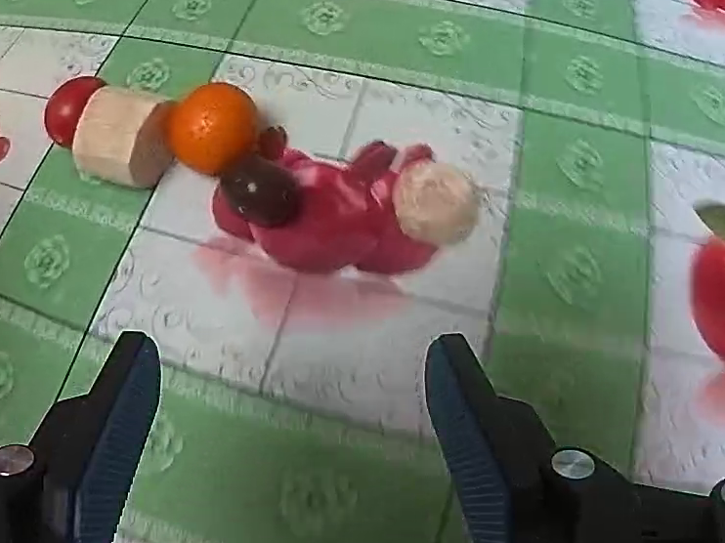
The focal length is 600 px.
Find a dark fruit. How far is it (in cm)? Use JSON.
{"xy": [260, 187], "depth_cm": 20.7}
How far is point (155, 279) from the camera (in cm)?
21.3
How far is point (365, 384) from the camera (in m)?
0.184
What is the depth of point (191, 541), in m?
0.160
